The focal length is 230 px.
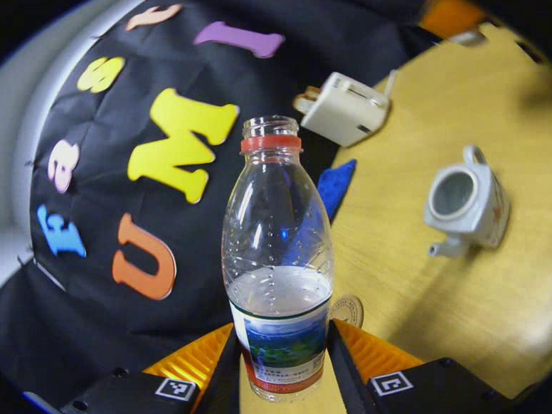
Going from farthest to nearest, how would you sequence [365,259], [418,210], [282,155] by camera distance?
[365,259]
[418,210]
[282,155]

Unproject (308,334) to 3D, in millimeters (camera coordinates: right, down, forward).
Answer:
(16, 74, 98)

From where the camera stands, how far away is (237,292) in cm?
10.1

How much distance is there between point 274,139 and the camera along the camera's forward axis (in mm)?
100

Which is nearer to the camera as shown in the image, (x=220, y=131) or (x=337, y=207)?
(x=337, y=207)

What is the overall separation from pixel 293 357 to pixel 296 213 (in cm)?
8.7

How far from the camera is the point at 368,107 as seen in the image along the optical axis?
0.399 meters

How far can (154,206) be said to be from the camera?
0.620m

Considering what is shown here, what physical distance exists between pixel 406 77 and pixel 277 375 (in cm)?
69.7

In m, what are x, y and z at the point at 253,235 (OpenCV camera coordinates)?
(-0.010, 0.014, 0.098)

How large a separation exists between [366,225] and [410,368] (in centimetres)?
30.9

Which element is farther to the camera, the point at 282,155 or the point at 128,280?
the point at 128,280

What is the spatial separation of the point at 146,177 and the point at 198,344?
652 millimetres

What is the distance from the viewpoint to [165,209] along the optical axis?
24.48 inches

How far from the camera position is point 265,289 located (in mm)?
96

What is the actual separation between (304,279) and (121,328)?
953mm

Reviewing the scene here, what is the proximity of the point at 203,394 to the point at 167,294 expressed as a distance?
70.3 cm

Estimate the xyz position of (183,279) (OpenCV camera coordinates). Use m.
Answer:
(-0.293, 0.247, 0.632)

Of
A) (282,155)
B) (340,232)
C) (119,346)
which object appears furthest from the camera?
(119,346)

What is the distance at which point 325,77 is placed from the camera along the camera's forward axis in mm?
605

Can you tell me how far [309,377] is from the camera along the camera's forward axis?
10.1cm

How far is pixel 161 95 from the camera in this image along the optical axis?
0.594 metres

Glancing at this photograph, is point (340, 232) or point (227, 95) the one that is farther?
point (227, 95)
